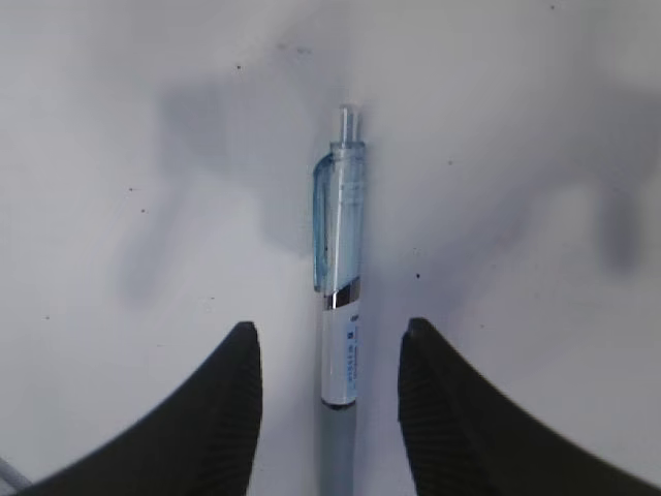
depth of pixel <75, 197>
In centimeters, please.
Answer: 16.7 cm
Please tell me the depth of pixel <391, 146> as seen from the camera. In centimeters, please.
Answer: 16.0 cm
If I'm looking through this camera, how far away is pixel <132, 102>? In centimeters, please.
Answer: 16.2 cm
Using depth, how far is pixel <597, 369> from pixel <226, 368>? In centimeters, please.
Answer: 13.2 cm
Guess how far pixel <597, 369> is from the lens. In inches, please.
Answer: 6.6 in
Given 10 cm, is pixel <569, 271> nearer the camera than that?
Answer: no
